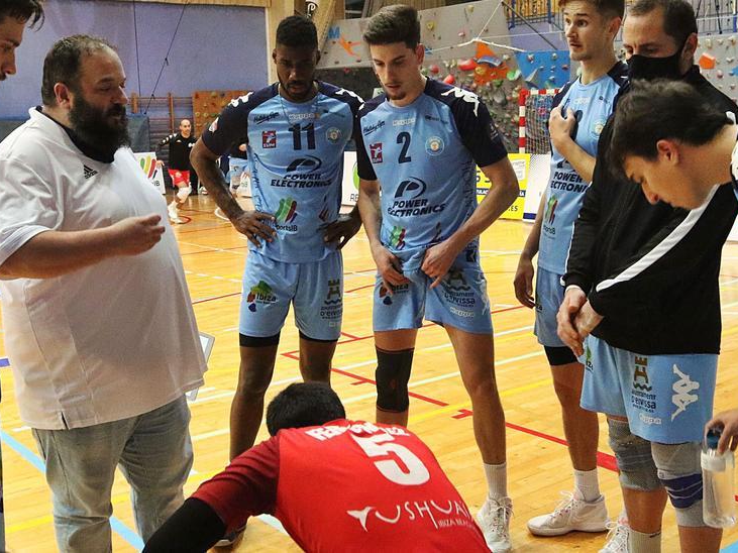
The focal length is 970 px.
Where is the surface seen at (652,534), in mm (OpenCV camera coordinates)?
(1019, 927, 3488)

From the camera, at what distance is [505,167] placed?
14.6 ft

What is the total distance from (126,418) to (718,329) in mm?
1968

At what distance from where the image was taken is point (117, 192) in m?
3.12

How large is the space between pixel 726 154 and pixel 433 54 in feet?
69.0

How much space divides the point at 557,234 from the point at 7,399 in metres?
4.16

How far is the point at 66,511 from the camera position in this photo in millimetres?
3195

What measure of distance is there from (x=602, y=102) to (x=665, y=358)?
132cm

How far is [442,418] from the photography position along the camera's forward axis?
6.07 m

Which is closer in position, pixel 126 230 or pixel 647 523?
pixel 126 230

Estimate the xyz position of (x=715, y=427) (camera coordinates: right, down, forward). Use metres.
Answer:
(0.80, 0.35, 2.23)

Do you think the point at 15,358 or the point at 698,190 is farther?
the point at 15,358

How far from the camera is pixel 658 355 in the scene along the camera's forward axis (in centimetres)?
321

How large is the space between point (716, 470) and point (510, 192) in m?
2.32

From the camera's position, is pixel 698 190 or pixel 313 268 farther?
pixel 313 268

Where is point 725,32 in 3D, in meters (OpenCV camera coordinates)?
(6.34, -4.34, 17.26)

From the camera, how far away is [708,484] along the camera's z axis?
2472mm

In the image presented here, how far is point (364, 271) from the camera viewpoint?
1179 cm

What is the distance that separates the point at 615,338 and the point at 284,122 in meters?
2.18

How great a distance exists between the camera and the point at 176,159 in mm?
20689

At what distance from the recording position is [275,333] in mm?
4765

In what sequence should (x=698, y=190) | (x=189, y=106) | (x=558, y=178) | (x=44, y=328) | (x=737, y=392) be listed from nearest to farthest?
(x=698, y=190) → (x=44, y=328) → (x=558, y=178) → (x=737, y=392) → (x=189, y=106)

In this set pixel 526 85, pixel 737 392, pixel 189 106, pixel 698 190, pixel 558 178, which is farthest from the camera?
pixel 189 106
